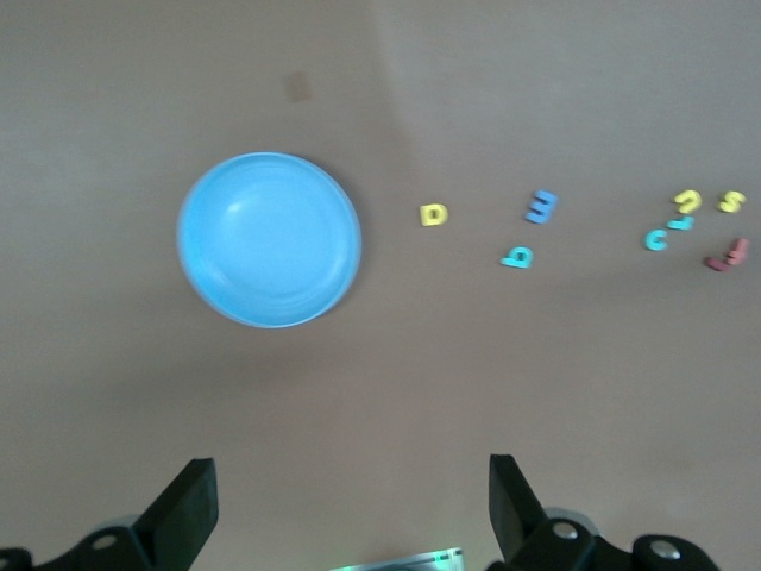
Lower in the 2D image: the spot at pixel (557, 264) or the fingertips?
The fingertips.

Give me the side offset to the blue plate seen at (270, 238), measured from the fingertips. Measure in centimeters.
Left by 12.2 cm.

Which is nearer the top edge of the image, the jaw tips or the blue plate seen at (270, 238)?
The blue plate seen at (270, 238).

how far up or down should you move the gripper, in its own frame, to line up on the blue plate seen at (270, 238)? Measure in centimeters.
Up by 9.0 cm.

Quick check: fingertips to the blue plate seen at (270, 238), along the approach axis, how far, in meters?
0.377 m.

